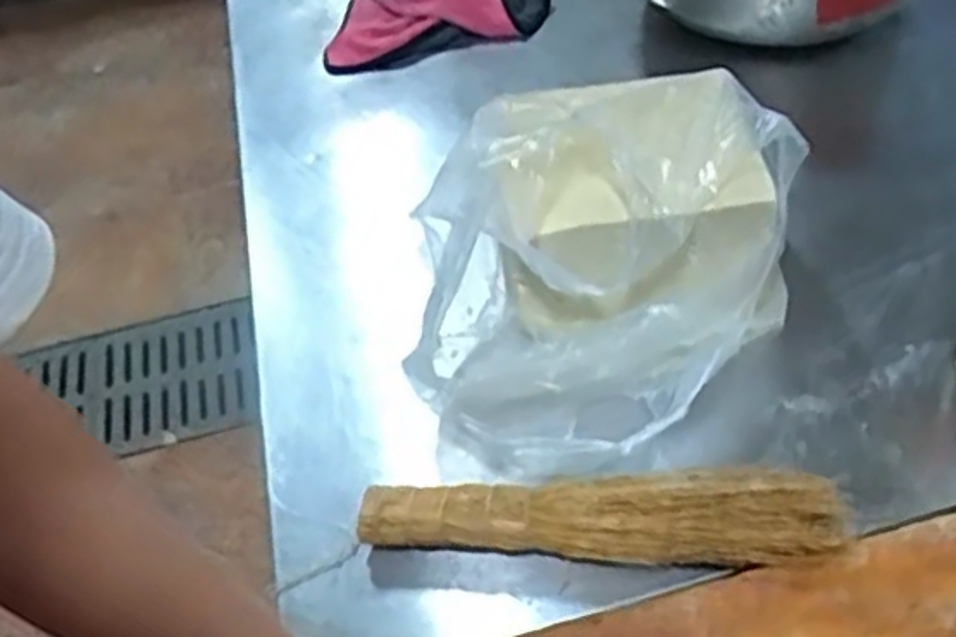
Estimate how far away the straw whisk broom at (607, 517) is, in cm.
53.2
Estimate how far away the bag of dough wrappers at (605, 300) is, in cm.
63.9
